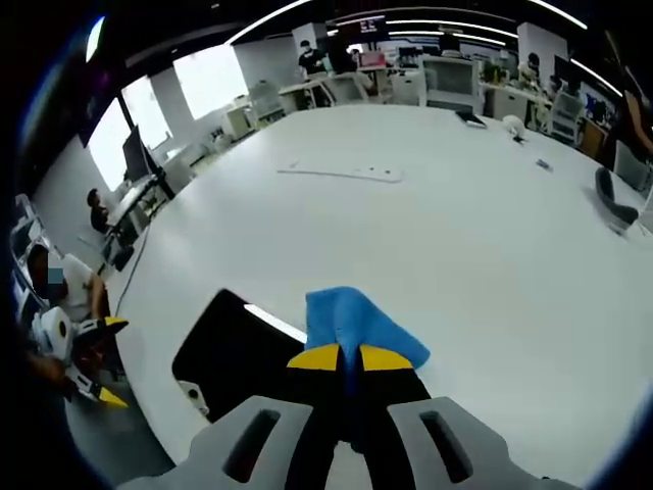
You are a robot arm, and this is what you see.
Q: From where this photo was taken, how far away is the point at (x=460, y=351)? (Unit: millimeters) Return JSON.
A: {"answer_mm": 169}
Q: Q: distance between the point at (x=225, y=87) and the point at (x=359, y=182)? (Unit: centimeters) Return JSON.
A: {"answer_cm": 556.8}
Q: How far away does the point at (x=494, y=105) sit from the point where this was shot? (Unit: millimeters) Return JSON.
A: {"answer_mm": 1502}
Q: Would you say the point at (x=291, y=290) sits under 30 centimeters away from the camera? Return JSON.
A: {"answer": true}
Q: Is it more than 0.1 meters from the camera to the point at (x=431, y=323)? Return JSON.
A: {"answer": true}
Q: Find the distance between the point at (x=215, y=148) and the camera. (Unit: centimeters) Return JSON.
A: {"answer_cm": 368.7}
